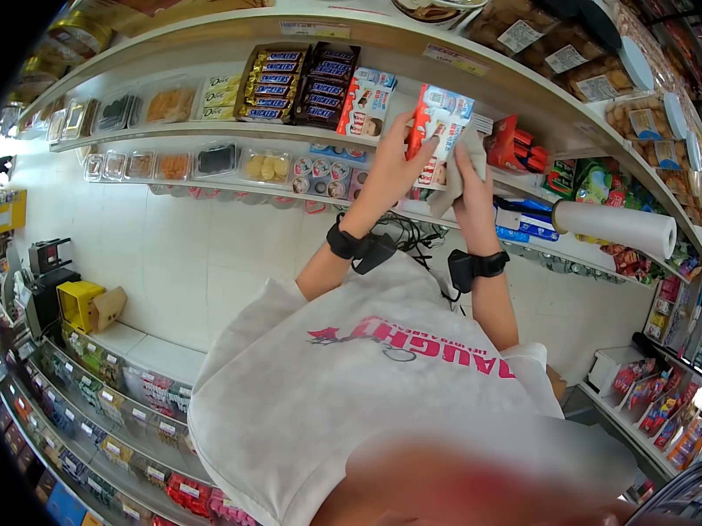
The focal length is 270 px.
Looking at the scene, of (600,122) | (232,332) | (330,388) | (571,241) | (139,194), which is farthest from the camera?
(139,194)

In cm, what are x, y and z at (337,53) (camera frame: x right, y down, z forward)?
(-5.1, -50.8, 51.0)

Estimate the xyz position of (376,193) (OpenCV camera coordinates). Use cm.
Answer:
(3.1, -8.8, 33.7)

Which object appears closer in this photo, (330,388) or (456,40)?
(330,388)

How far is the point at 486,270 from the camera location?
1.239 ft

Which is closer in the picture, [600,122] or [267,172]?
[600,122]

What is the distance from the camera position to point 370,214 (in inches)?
13.58

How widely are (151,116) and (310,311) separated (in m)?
0.774

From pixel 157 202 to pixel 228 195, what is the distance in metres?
0.559

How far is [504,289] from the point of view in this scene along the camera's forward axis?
0.387 metres

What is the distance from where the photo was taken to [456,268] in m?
0.393

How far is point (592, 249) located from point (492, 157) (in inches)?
42.79

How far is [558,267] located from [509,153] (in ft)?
4.300

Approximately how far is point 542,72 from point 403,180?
0.326 meters

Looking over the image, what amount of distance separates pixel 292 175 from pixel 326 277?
632 millimetres

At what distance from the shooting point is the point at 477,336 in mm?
349

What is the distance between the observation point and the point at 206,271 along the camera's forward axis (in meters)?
1.596

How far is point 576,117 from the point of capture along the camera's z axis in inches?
12.57

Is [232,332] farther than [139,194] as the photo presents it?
No

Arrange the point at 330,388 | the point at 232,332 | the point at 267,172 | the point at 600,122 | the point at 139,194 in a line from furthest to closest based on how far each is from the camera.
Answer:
1. the point at 139,194
2. the point at 267,172
3. the point at 600,122
4. the point at 232,332
5. the point at 330,388

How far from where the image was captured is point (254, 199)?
1.255 metres

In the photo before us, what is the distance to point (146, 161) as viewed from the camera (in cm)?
91.0

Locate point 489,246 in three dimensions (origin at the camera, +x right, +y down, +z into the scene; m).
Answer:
(0.206, -0.026, 0.365)
